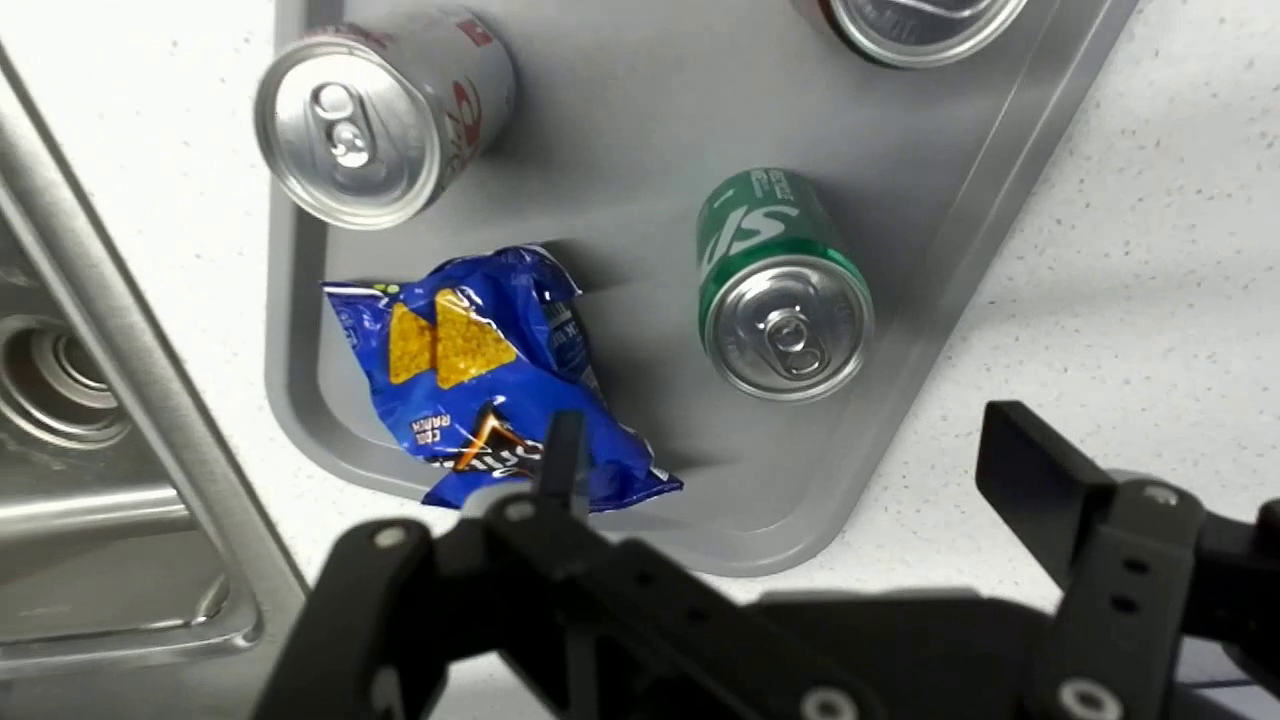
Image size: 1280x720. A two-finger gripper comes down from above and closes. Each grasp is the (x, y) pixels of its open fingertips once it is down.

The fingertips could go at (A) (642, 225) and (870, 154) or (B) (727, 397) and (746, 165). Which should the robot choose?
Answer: B

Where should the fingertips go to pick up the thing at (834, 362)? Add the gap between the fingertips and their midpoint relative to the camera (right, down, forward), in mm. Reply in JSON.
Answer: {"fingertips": [[672, 320], [888, 265]], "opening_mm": 76, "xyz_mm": [46, -20, 255]}

